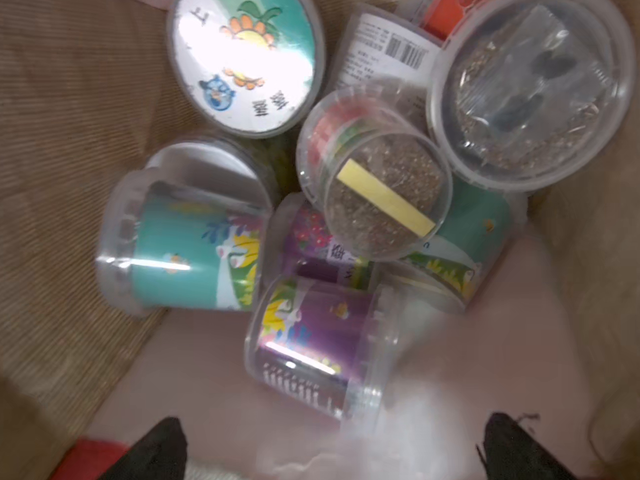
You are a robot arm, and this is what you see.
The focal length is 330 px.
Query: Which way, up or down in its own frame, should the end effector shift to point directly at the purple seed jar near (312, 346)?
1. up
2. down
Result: 2. down
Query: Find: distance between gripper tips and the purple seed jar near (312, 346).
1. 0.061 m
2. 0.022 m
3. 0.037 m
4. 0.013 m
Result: 1. 0.061 m
